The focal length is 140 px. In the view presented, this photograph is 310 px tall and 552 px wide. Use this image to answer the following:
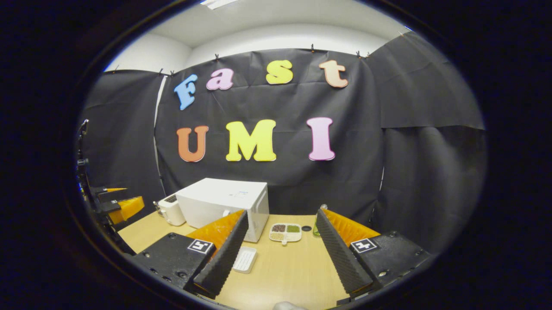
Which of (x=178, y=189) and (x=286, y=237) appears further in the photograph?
(x=178, y=189)

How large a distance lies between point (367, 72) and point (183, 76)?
1.620m

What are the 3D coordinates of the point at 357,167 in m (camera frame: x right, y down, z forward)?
(0.532, 0.065, 0.802)

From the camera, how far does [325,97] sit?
79.8 cm

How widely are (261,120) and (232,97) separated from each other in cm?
30.6

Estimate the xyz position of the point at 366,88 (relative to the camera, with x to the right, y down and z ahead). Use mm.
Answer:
(644, -576, 713)

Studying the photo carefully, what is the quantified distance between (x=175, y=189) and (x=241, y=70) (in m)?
1.349

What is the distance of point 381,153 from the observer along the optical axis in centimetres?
74.7

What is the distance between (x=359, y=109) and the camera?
0.754m

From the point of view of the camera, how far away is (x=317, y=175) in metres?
0.862

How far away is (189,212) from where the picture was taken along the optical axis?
0.554 metres

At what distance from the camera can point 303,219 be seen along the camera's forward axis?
74.6cm

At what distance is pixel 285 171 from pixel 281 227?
0.407 metres

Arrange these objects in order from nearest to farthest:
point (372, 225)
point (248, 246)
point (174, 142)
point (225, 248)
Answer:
point (225, 248)
point (248, 246)
point (372, 225)
point (174, 142)

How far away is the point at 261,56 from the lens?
0.802 metres

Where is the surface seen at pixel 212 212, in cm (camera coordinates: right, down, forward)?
(-28.7, 27.3, 51.6)

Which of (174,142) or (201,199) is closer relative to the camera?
(201,199)

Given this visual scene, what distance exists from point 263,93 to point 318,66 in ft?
1.579

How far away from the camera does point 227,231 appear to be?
96 millimetres

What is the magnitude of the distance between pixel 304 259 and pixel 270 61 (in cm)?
138.5

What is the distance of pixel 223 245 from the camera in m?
0.073

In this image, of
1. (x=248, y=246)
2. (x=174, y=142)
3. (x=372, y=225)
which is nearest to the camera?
(x=248, y=246)

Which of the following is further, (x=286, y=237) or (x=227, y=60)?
(x=227, y=60)
